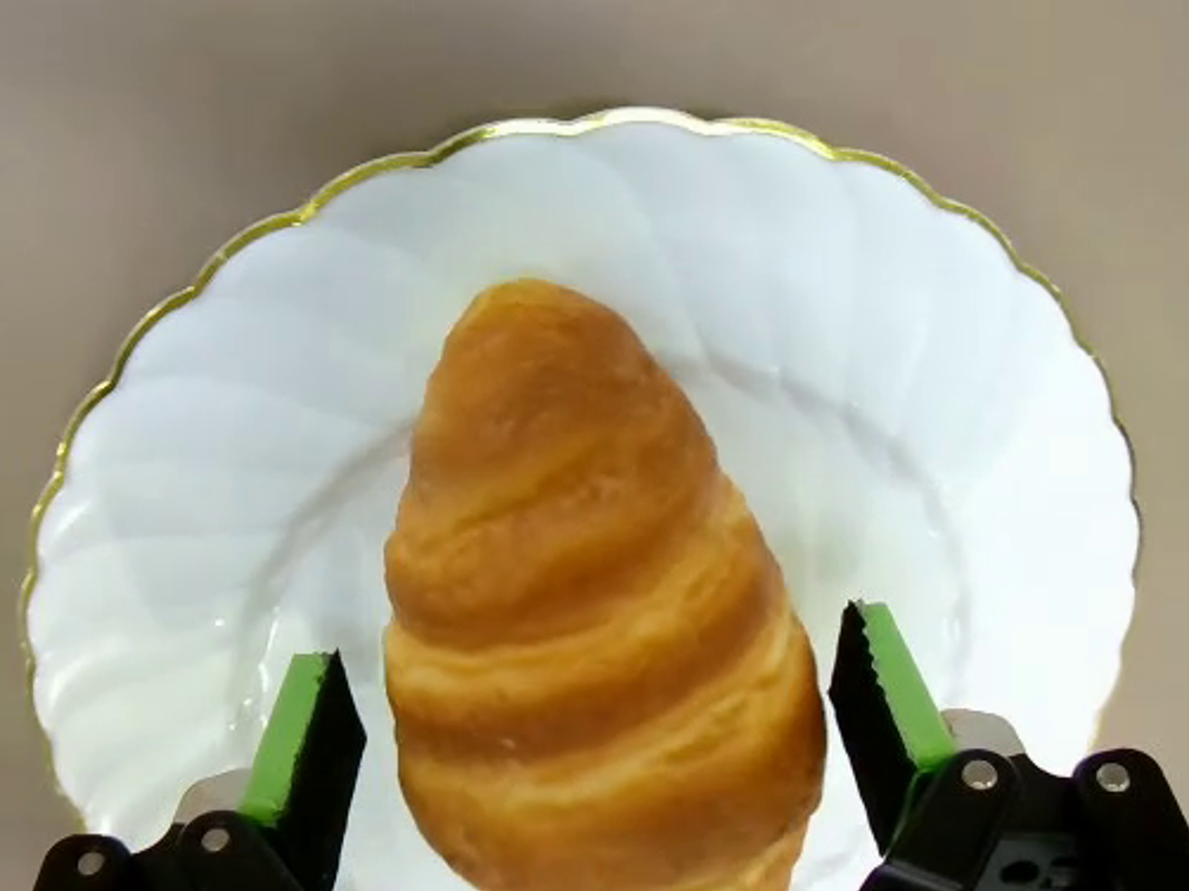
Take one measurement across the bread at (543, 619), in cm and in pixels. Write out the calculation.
Physical size: about 5.8 cm
Endpoints: (387, 632), (788, 601)
Size in the image = sqrt((788 - 387)^2 + (632 - 601)^2) = 402 px
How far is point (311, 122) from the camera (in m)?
0.125
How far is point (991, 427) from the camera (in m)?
0.136
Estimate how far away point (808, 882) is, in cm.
17.3
